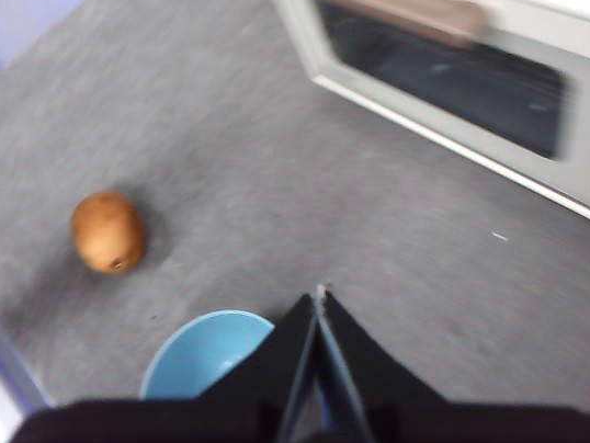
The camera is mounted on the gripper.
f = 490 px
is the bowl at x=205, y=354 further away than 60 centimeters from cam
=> no
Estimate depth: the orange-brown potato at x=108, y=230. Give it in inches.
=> 18.0 inches
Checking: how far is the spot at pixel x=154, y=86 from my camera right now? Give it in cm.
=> 62.9 centimeters
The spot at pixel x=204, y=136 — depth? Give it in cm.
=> 55.9 centimeters
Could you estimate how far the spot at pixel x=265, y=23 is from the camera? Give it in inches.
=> 24.6 inches
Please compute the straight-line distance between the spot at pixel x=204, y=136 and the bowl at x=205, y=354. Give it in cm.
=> 25.7 centimeters
